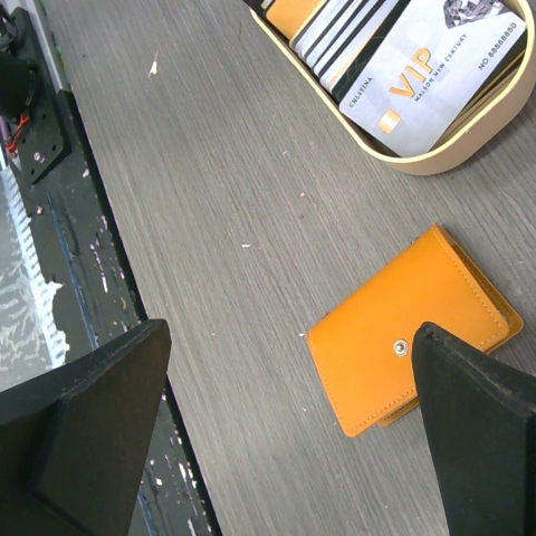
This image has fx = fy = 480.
Which way should the camera turn, right or left, for the oval tan tray at pixel <498, 108> to leave the frame before whatever is at the centre of the current view does?

Left

In a list sorted by increasing x-coordinate, would an object exactly at the image centre come after or before the card holder at pixel <432, 287>?

Before

